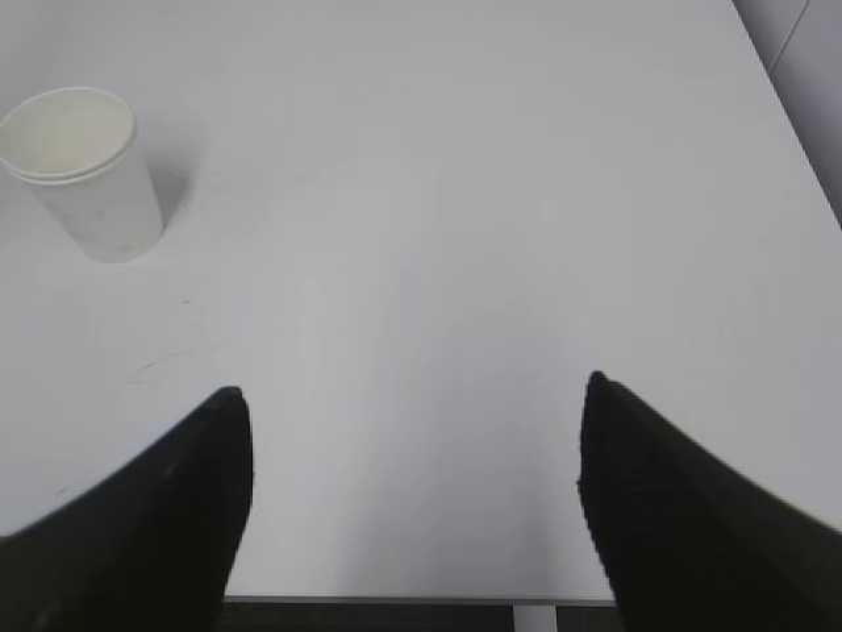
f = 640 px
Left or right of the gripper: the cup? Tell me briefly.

To reach the cup, the hand has to go left.

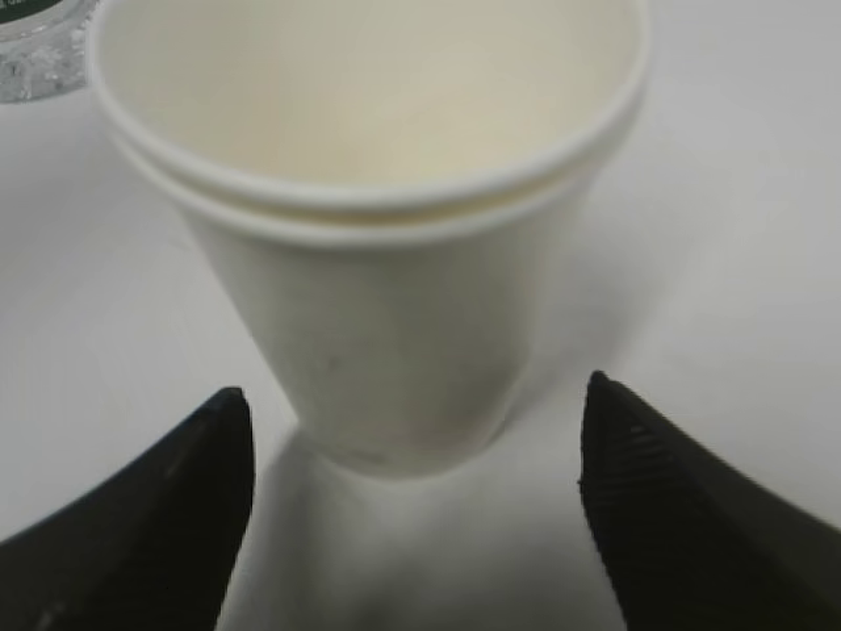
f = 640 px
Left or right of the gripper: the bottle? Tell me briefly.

To reach the bottle, the hand has to go left.

